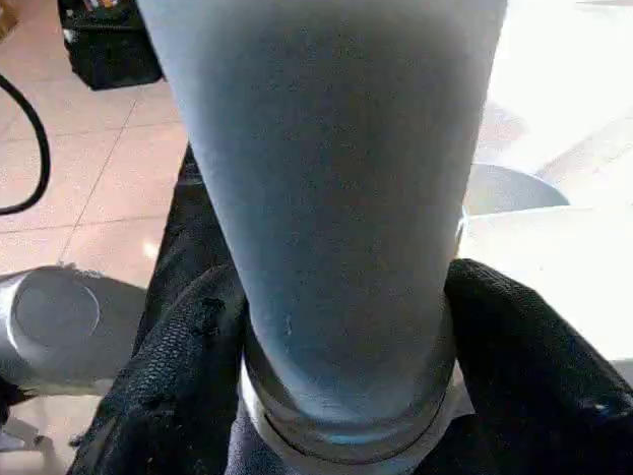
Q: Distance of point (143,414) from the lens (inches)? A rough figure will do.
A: 2 in
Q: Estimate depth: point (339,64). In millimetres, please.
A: 46 mm
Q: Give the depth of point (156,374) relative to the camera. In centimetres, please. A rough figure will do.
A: 7 cm
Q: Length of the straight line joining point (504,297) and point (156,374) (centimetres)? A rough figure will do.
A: 7 cm
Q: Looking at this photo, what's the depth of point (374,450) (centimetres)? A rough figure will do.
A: 9 cm
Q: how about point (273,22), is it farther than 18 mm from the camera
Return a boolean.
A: true
